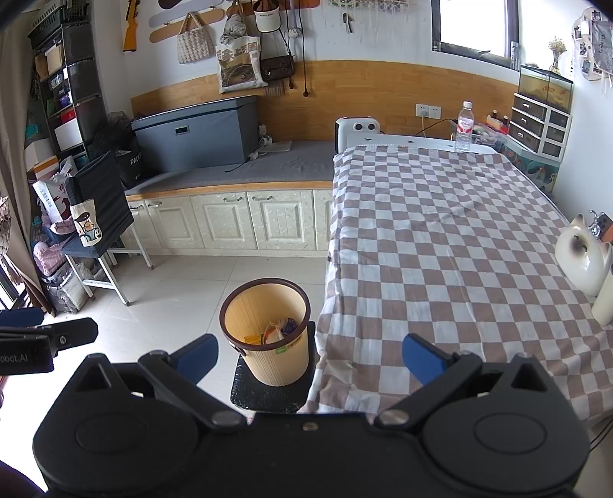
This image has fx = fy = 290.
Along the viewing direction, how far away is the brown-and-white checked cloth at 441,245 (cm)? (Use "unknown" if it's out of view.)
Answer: The brown-and-white checked cloth at 441,245 sits 52.6 cm from the camera.
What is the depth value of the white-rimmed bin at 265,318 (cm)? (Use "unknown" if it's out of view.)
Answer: unknown
